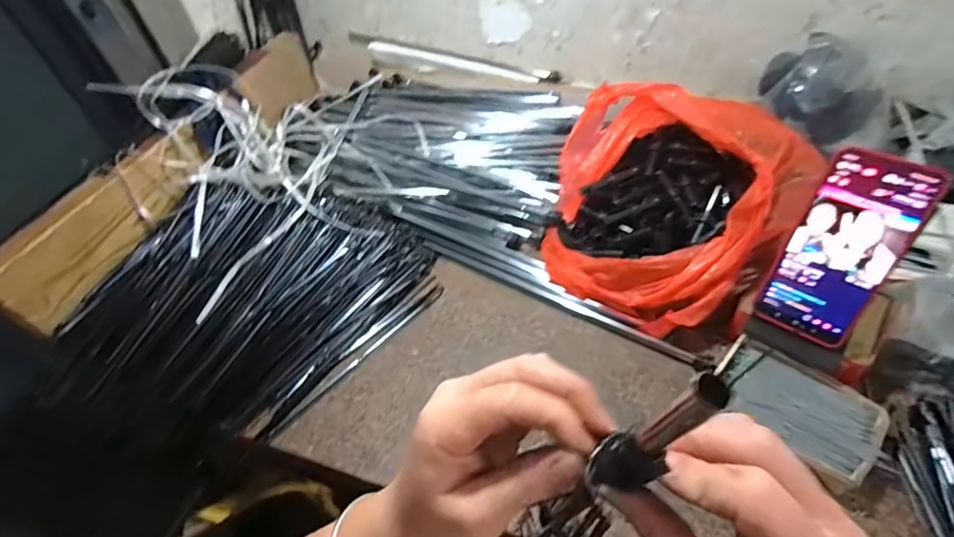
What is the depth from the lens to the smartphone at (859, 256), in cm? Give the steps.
Opposite edges: (900, 157), (801, 337)
Actual size across the line of sight ~ 17.7 cm
Size in the image = sqrt((900 - 801)**2 + (337 - 157)**2) = 205 px
Focal length ~ 490 px
Distance = focal length * actual size / size in the image = 490 * 17.7 / 205 = 42.3 cm
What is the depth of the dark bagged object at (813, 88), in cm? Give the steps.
Opposite edges: (773, 57), (864, 126)
Actual size across the line of sight ~ 14.2 cm
Size in the image = sqrt((864 - 773)**2 + (126 - 57)**2) = 114 px
Distance = focal length * actual size / size in the image = 490 * 14.2 / 114 = 61.0 cm
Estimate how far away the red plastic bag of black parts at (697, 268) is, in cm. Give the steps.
Opposite edges: (758, 108), (643, 331)
Actual size across the line of sight ~ 28.3 cm
Size in the image = sqrt((758 - 643)**2 + (331 - 108)**2) = 251 px
Distance = focal length * actual size / size in the image = 490 * 28.3 / 251 = 55.2 cm
